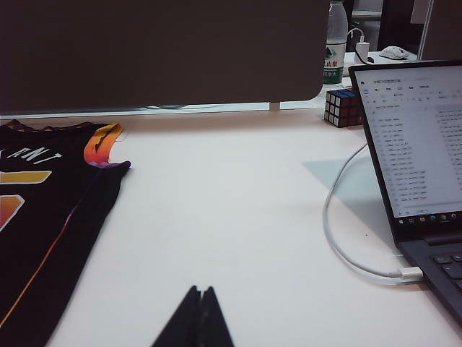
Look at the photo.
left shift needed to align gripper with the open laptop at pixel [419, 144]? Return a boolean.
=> False
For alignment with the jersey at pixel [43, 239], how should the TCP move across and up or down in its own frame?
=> The sideways and vertical offset from the gripper's axis to the jersey at pixel [43, 239] is 20.0 cm left and 16.4 cm down.
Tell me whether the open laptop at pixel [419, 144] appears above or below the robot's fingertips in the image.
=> In the image, the open laptop at pixel [419, 144] is above the robot's fingertips.
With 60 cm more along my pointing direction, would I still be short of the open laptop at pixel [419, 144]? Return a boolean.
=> False
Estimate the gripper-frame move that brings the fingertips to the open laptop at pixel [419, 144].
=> Move the gripper 21.0 cm right, 8.6 cm down and 27.5 cm forward.
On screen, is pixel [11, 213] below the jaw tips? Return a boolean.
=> False.
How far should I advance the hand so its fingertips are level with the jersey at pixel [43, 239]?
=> About 19.7 cm, forward only.
